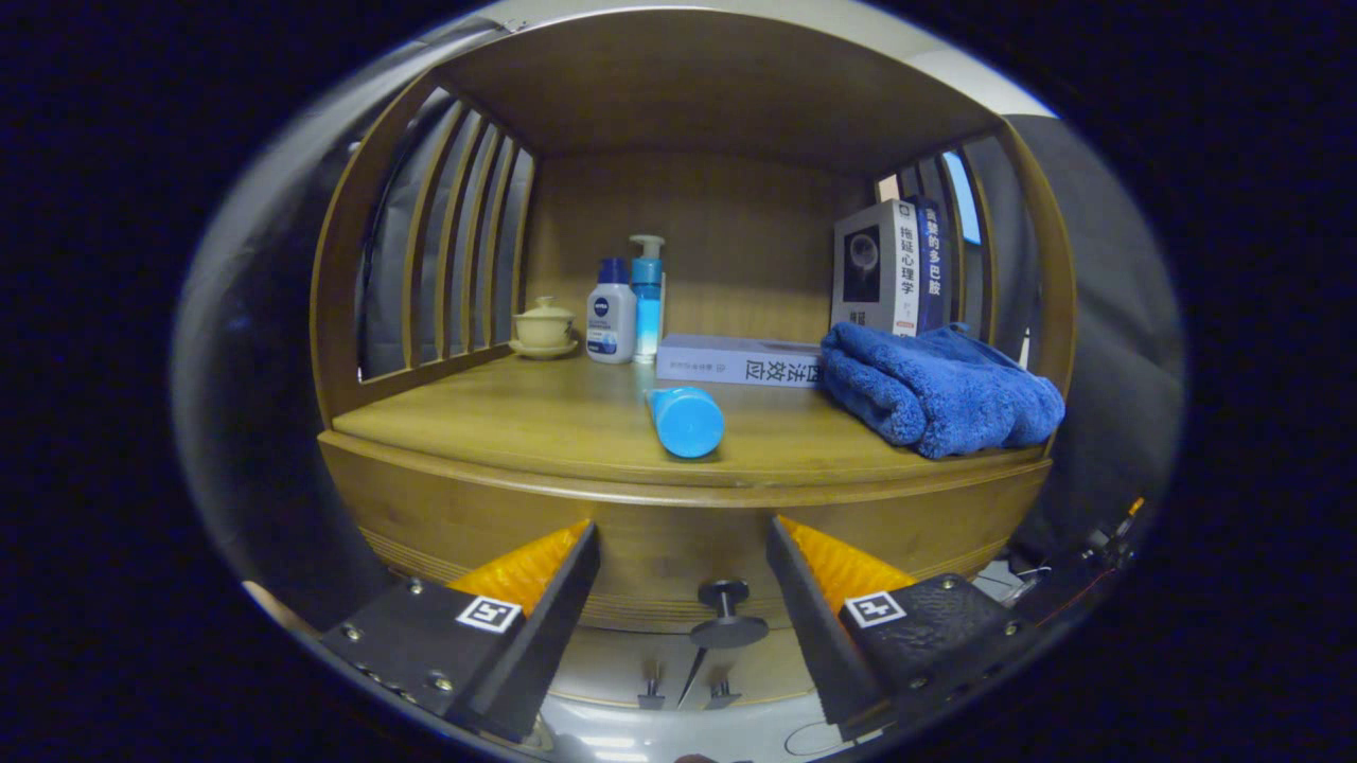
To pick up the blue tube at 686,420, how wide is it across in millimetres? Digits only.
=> 31
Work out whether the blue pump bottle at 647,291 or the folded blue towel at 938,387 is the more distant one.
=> blue pump bottle
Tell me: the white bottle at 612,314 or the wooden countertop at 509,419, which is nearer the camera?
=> wooden countertop
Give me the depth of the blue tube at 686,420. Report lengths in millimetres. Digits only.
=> 154
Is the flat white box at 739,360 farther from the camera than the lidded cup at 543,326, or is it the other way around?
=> lidded cup
